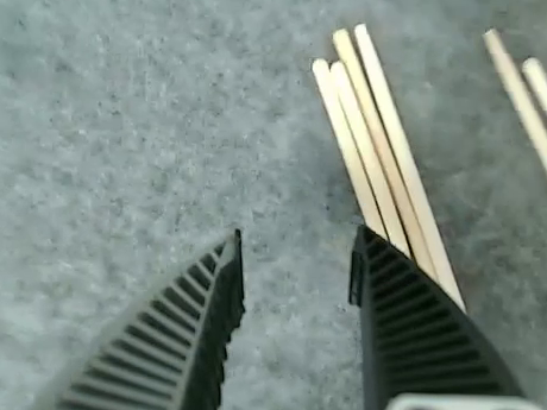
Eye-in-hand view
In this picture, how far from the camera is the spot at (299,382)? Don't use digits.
twenty centimetres
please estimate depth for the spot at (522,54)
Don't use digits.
twenty centimetres
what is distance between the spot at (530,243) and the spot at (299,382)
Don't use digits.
ten centimetres
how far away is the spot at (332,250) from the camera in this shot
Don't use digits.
twenty centimetres
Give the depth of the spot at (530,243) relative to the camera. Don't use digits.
twenty centimetres
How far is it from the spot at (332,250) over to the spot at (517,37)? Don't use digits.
eleven centimetres
